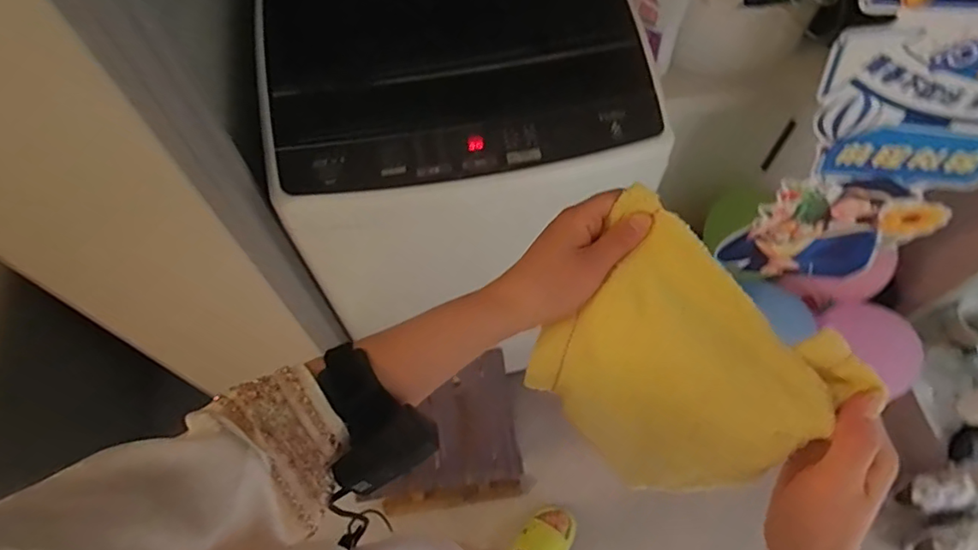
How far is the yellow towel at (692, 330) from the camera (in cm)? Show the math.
Edge pixels: (623, 189), (884, 390)
True size ≈ 22.1 cm
Size in the image = √((884 − 623)² + (390 − 189)²) = 329 px
Focal length ≈ 570 px
Depth = focal length × true size ÷ size in the image = 570 × 22.1 ÷ 329 = 38.3 cm
